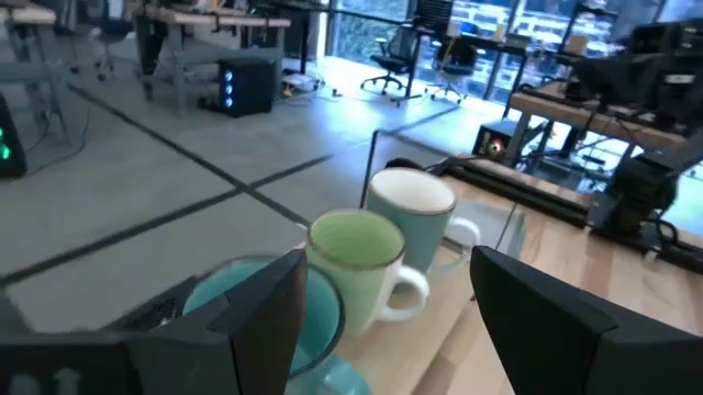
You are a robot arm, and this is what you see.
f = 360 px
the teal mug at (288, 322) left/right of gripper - Left.
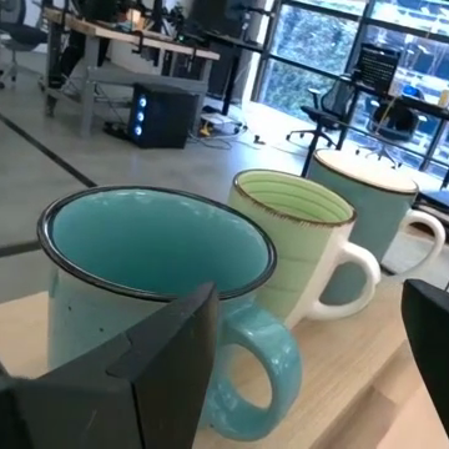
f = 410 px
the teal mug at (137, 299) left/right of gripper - Left.
